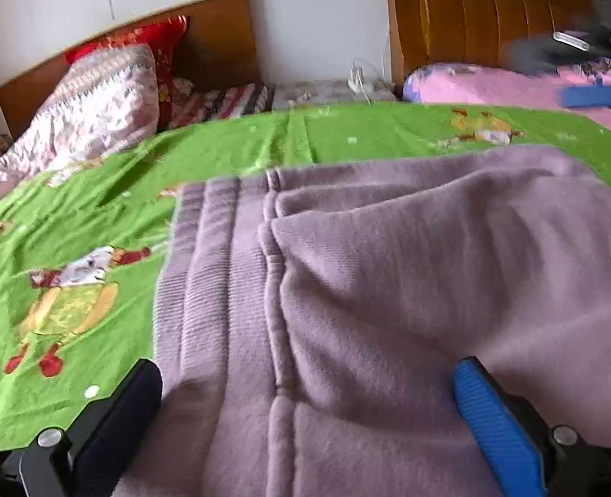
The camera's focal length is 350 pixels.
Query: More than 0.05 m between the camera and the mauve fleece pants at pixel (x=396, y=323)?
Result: Yes
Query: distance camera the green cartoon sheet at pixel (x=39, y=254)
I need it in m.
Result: 0.290 m
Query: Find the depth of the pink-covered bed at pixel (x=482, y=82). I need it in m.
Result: 1.039 m
